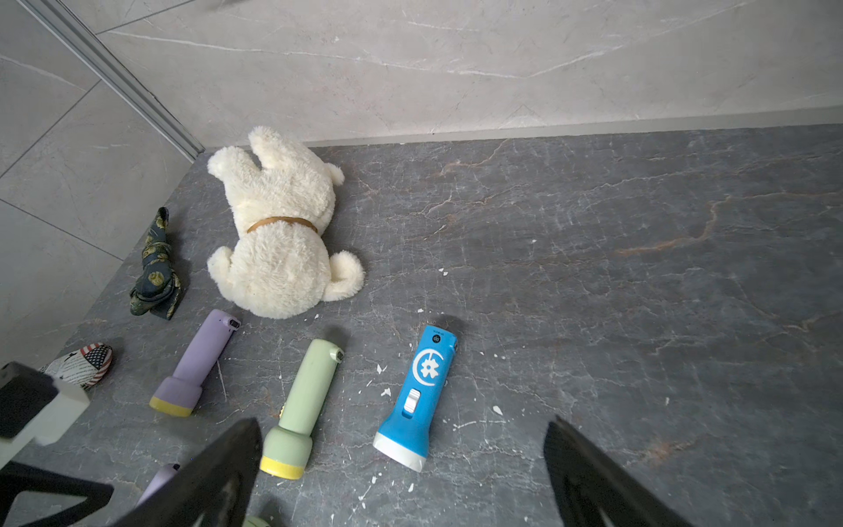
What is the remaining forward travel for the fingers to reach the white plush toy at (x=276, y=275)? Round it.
22 centimetres.

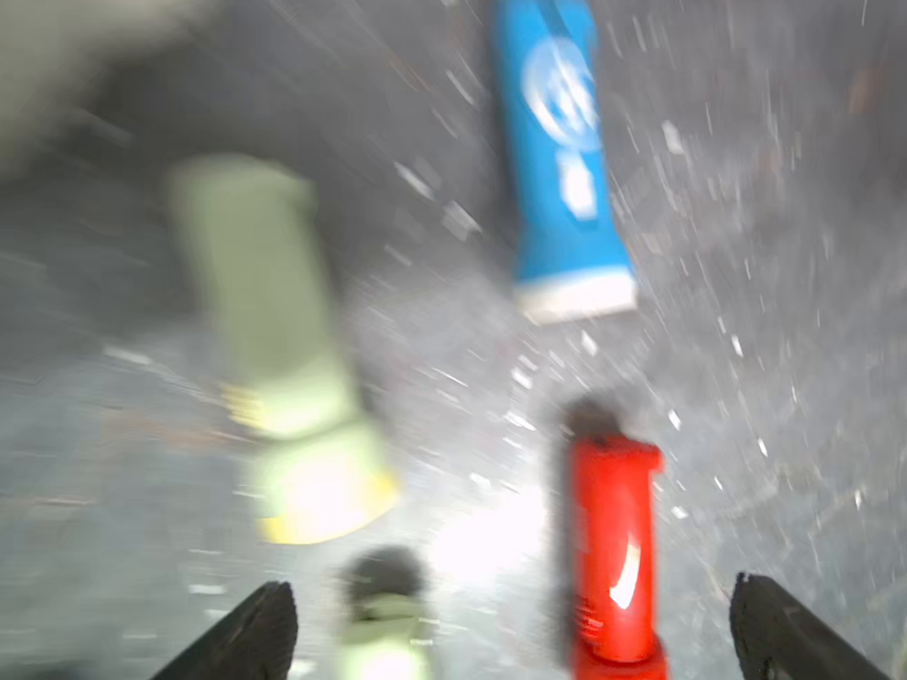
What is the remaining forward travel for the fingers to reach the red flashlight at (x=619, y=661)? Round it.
6 centimetres.

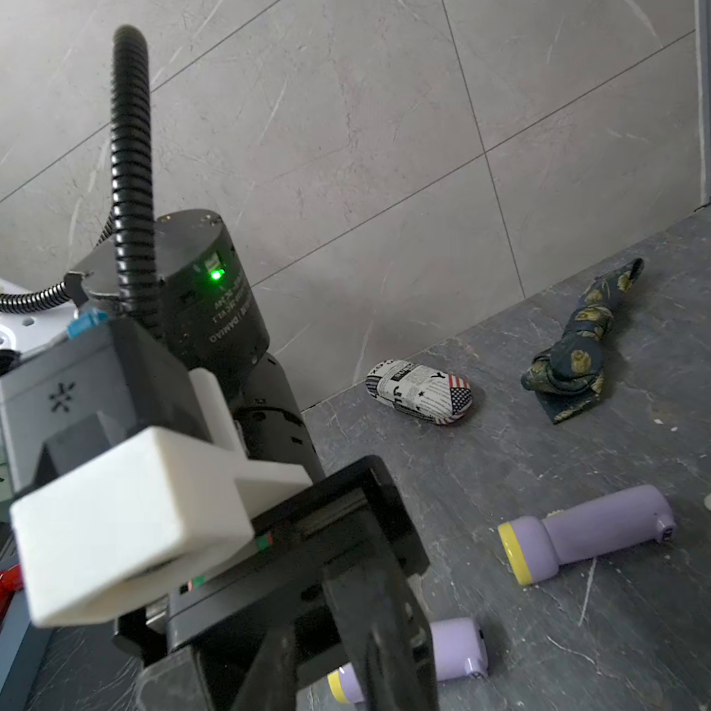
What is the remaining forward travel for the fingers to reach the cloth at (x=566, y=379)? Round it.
37 centimetres.

